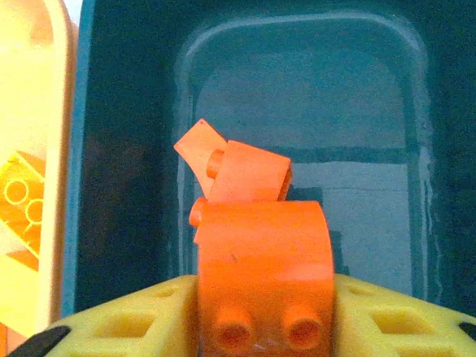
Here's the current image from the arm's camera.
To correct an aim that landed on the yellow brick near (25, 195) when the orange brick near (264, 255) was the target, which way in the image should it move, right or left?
Right.

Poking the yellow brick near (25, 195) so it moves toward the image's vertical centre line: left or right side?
Left.

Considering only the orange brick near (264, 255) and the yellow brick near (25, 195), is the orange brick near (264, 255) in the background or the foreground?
The foreground.

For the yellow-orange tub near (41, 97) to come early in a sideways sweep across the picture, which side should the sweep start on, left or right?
Left.

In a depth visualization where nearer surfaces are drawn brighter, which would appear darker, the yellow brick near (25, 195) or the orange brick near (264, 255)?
The yellow brick.

